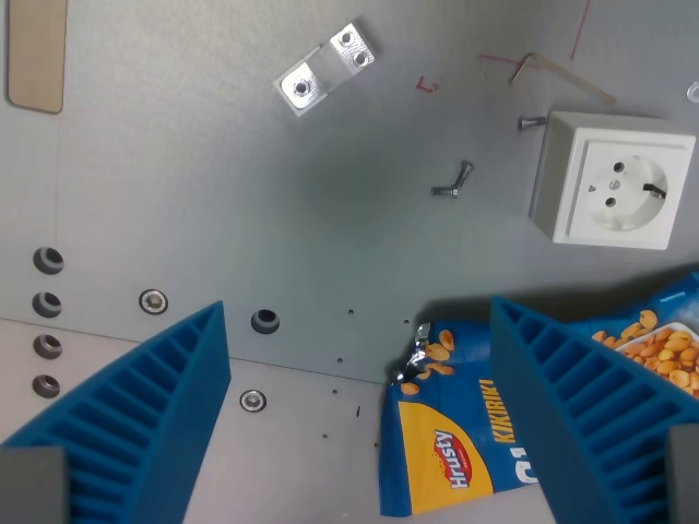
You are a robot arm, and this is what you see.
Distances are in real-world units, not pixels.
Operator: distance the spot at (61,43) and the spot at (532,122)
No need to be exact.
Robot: 262 mm
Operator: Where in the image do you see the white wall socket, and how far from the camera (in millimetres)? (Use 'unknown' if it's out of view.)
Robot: (612,180), 355 mm
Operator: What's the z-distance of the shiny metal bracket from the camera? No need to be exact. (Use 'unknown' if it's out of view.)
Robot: 345 mm
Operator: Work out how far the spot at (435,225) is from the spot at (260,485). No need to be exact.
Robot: 229 mm
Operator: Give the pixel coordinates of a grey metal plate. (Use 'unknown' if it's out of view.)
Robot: (218,186)
